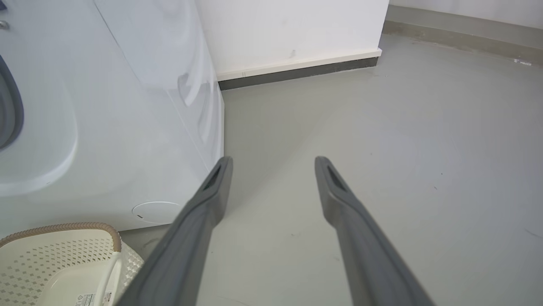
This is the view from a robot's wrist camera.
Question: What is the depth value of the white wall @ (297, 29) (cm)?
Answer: 77.1

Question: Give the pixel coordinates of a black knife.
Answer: no black knife in this image

